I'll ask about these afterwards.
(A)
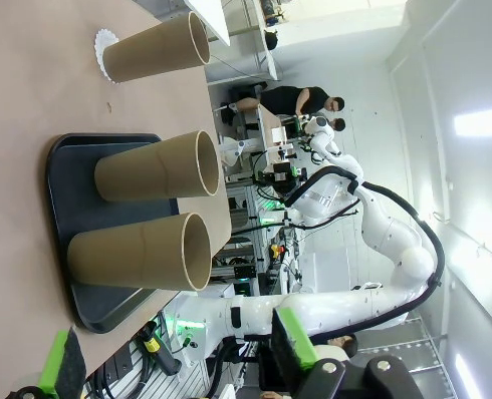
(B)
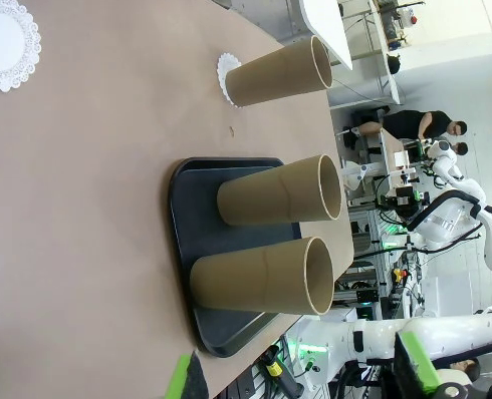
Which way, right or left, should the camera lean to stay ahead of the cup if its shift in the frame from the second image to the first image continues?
left
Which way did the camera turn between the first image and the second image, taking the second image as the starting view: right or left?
right
